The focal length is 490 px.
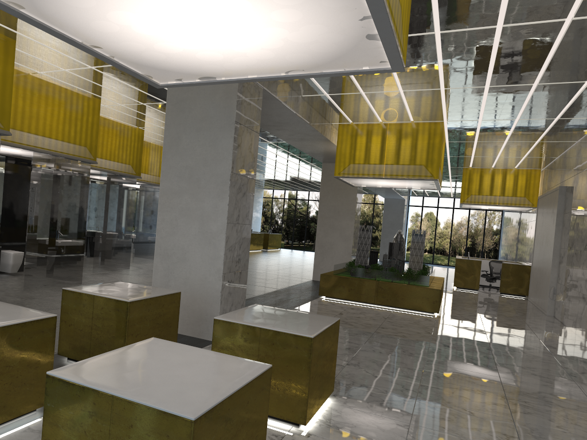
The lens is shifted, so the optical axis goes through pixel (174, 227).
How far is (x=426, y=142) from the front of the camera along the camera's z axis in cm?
1492

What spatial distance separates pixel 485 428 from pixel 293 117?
8988 millimetres

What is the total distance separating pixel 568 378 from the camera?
29.8 feet

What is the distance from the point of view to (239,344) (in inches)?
242

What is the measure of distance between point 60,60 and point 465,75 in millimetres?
9020

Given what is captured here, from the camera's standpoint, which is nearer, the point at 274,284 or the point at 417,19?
the point at 417,19

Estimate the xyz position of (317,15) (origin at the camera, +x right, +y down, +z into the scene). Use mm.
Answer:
(1168, -1729, 3983)

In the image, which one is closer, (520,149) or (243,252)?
(243,252)

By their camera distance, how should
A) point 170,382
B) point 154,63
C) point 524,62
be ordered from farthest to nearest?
1. point 524,62
2. point 154,63
3. point 170,382

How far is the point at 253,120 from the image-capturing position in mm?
10359

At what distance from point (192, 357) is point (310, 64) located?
10.8 ft

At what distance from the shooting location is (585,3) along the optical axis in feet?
22.7

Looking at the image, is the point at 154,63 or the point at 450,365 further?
the point at 450,365

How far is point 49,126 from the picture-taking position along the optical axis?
13721 millimetres

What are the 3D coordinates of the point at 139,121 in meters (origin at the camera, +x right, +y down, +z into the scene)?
(-1.33, -4.05, 18.75)

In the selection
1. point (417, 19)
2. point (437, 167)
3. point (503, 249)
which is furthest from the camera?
point (503, 249)

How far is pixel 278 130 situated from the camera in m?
15.4

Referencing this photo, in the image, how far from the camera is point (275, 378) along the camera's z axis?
233 inches

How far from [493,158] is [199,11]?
2092 cm

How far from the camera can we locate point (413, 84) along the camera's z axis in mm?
11293

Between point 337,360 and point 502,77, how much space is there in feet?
22.8

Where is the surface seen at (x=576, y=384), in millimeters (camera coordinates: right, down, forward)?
(7228, 2821, 8802)

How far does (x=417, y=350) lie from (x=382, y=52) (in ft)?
25.5
